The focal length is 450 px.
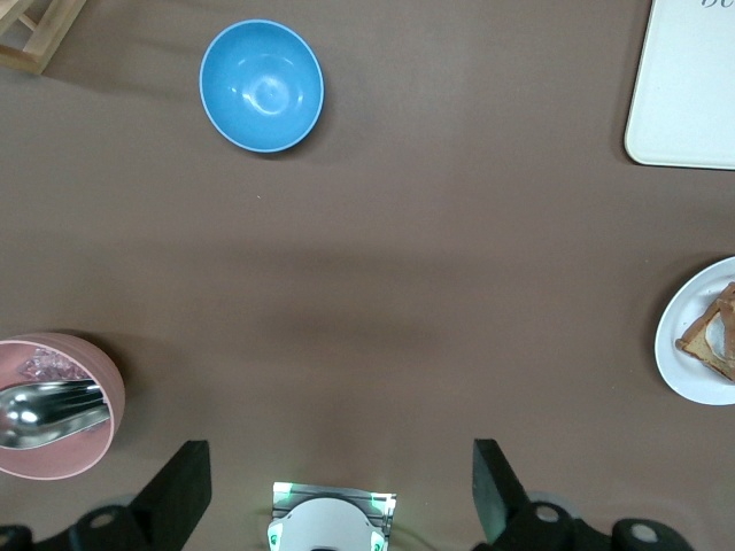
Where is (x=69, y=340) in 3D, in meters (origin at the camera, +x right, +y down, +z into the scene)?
(-0.384, 0.076, 0.561)

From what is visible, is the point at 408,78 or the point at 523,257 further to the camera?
the point at 523,257

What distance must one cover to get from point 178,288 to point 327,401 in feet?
0.858

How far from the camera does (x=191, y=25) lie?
0.508m

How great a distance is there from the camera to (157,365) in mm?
628

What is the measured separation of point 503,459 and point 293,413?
0.562 meters

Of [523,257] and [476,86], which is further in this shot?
[523,257]

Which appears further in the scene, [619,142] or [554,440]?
[554,440]

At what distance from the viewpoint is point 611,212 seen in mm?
578

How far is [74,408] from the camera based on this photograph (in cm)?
59.3

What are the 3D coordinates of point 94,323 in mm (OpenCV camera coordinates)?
(-381, 59, 608)

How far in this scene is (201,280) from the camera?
0.594m

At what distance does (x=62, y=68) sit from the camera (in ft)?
1.701

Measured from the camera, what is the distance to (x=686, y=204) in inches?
22.73

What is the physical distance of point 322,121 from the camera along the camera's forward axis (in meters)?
0.541

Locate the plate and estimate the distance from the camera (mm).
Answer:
(670,331), 613 mm

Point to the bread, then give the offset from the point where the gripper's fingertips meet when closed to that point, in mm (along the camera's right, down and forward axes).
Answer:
(713, 334), offset (478, 12, 437)

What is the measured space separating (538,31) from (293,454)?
65.7 cm

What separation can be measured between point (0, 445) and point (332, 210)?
518 millimetres
